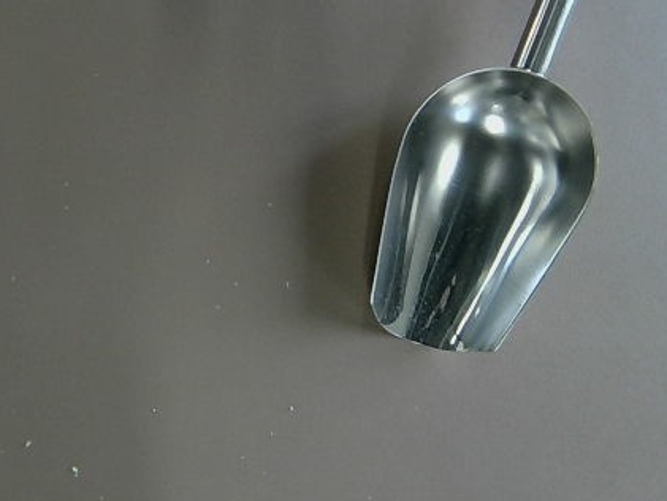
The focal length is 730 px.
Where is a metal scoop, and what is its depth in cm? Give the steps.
Pixel: (485, 214)
Endpoints: (432, 93), (593, 139)
Span in pixels = √((593 − 432)² + (139 − 93)²) = 167 px
Physical span ≈ 8.0 cm
Depth = focal length × physical span ÷ span in pixels = 730 × 8.0 ÷ 167 = 35.0 cm
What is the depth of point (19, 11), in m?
0.383
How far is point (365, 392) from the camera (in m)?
0.383
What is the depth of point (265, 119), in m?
0.389
